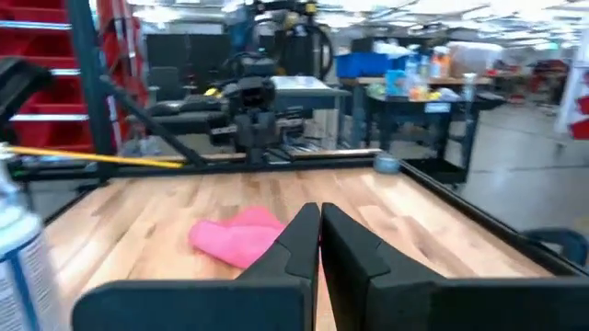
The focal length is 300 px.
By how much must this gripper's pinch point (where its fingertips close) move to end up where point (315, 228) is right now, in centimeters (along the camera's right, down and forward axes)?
(-0.4, -0.2, -2.9)

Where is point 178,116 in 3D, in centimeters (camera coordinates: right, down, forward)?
(-40.1, -17.5, 104.8)

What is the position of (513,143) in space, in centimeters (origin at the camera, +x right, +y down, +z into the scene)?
(341.0, -33.8, 451.0)

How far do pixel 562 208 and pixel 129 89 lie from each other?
419.5cm

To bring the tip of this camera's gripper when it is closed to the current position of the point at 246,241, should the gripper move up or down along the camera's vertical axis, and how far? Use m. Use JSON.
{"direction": "down", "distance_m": 0.082}

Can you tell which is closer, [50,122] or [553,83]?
[50,122]

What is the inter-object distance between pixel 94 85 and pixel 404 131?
298.2 centimetres

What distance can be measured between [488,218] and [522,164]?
13.206 feet

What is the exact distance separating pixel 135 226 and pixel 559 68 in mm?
6412

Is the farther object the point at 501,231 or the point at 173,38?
the point at 173,38

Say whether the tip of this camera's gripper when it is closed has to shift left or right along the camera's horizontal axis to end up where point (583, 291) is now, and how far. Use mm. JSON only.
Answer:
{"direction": "right", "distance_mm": 24}

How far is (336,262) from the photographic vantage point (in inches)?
3.18

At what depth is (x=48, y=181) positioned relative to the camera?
70.9 centimetres

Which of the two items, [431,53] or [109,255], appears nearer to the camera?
[109,255]

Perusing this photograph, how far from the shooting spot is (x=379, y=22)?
397.7cm

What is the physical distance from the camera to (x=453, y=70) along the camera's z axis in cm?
282.2

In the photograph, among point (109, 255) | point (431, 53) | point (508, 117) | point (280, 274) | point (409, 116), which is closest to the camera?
point (280, 274)

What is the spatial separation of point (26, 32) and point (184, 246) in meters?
2.866

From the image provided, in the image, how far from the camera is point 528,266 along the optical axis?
0.394 meters

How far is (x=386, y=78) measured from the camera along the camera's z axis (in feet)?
8.488

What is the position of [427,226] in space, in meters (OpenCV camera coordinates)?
(0.229, 0.103, 0.499)

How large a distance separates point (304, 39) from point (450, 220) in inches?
54.18

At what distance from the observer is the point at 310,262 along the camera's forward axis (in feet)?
0.206

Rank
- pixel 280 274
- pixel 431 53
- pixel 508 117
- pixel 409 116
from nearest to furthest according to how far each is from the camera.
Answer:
pixel 280 274
pixel 409 116
pixel 431 53
pixel 508 117

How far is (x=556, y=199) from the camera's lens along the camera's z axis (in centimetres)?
272.2

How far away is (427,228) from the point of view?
493 millimetres

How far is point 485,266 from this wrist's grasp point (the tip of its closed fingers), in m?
0.398
